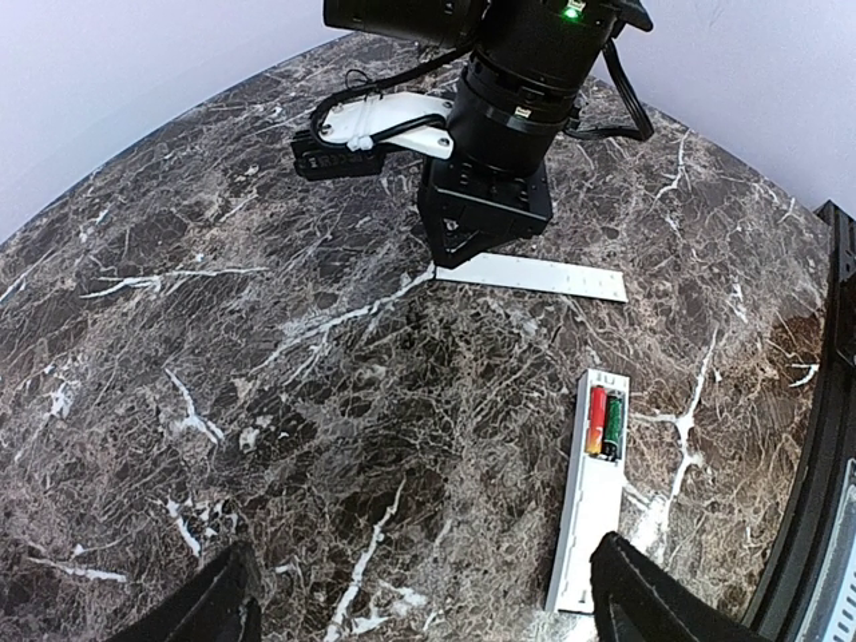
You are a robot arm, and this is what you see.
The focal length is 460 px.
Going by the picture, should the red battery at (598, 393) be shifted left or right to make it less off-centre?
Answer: Left
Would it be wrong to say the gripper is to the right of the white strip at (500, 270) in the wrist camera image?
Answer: Yes
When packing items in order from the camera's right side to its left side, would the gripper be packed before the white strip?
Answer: No
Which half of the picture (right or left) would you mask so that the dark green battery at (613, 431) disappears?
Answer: Right
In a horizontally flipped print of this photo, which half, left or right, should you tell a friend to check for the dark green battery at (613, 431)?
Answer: Left
